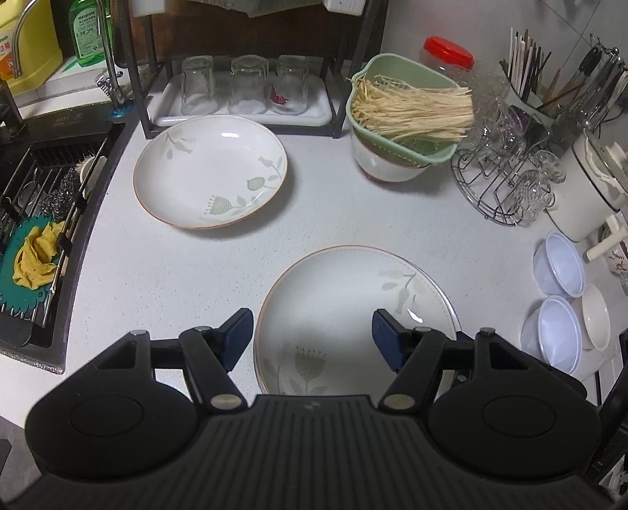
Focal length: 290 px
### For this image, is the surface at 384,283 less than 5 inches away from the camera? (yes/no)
No

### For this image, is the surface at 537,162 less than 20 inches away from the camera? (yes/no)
Yes

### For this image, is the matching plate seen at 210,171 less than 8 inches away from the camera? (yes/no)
No

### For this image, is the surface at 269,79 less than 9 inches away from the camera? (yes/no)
No

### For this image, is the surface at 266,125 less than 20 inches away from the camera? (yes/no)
Yes

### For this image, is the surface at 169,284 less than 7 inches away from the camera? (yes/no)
No

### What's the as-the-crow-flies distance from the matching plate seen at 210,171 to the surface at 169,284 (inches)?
About 5.9 inches apart.

